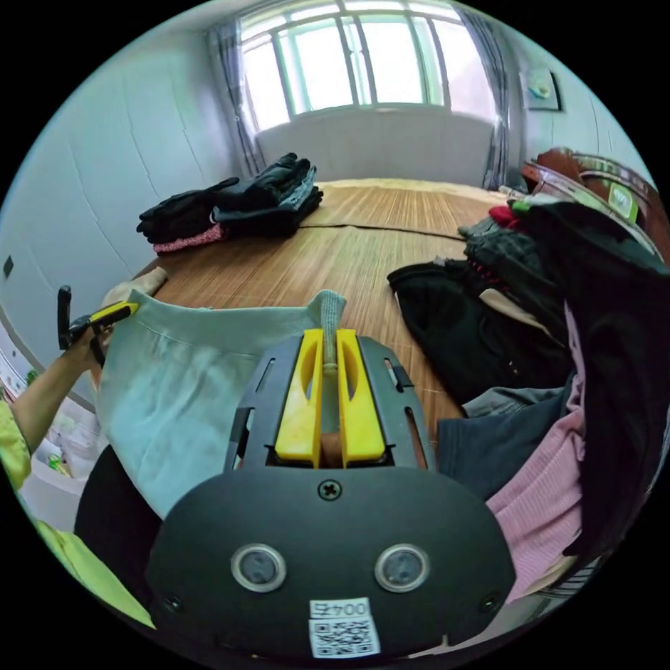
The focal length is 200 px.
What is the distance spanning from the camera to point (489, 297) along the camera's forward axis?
25.1 centimetres

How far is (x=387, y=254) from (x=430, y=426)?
13.27 inches

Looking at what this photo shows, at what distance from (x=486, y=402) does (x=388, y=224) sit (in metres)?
0.483

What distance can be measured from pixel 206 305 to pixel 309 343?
37.7cm

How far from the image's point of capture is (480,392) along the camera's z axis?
179 millimetres

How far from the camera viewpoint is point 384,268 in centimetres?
36.2

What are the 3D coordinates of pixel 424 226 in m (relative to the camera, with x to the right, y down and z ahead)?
(0.240, -0.292, 0.459)

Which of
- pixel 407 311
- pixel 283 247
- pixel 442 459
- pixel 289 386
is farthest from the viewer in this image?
pixel 283 247

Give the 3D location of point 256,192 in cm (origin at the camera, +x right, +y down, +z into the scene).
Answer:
(-20.1, -36.8, 41.4)

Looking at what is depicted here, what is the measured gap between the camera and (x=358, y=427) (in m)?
0.066

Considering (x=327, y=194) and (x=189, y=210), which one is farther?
(x=327, y=194)

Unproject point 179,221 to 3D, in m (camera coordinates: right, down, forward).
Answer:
(-0.551, -0.410, 0.510)

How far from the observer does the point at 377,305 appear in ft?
0.993

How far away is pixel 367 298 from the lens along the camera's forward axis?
0.315m

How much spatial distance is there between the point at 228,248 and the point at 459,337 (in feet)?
2.106

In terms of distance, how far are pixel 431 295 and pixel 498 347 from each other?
0.120 m

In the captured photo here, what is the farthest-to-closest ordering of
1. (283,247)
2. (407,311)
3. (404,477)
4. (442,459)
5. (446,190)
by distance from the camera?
(446,190) → (283,247) → (407,311) → (442,459) → (404,477)

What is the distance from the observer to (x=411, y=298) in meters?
0.275

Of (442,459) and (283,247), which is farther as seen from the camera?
(283,247)

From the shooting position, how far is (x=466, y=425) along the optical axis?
16.0 cm

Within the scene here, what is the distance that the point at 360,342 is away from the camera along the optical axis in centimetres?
10.4

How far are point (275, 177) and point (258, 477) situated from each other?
2.051 ft

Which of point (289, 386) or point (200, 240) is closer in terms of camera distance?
point (289, 386)
